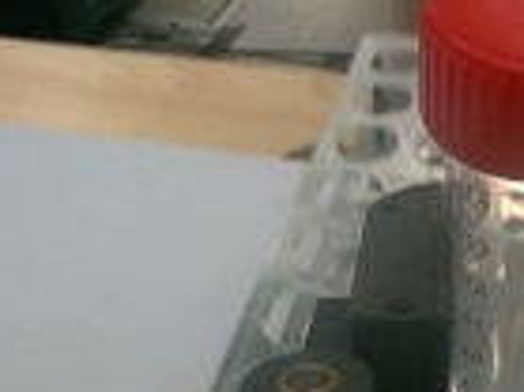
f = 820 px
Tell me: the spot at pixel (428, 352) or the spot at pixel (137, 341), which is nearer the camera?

The spot at pixel (428, 352)

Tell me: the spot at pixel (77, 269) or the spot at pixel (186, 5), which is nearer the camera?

The spot at pixel (77, 269)

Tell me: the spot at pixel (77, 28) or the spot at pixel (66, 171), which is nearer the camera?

The spot at pixel (66, 171)

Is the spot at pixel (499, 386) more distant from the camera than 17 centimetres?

No

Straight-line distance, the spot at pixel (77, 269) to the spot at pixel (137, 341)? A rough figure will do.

Approx. 5 centimetres

